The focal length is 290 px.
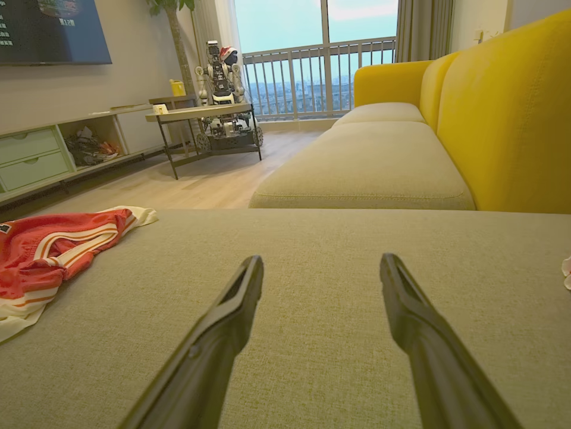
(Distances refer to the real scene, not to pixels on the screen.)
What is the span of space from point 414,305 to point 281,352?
0.643ft

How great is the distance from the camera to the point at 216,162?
2747 mm

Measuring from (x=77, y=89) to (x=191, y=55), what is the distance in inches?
59.69

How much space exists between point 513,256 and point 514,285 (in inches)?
2.29

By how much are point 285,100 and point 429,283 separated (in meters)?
4.317

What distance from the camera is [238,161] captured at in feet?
8.893

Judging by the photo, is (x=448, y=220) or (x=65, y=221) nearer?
(x=448, y=220)

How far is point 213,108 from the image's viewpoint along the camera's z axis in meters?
2.405

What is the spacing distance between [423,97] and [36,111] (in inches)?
113.04

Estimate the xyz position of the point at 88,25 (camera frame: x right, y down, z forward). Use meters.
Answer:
(-1.598, -1.534, 2.606)

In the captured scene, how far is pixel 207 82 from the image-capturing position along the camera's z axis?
10.135 ft

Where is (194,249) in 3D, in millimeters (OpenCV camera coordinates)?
(-127, 51, 429)

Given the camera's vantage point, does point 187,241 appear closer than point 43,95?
Yes

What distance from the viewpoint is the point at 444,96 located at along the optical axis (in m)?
1.327

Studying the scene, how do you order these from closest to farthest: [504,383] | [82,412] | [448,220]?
[504,383] → [82,412] → [448,220]

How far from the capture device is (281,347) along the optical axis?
9.78 inches

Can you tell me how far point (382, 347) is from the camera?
0.752 feet

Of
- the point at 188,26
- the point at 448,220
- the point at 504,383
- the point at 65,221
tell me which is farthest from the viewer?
the point at 188,26

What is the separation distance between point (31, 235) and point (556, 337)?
646mm

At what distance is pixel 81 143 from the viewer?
8.339ft

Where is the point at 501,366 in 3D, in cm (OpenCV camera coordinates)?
(16.3, 11.5, 19.5)

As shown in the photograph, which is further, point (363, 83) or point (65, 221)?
point (363, 83)

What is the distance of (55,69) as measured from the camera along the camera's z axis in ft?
8.039
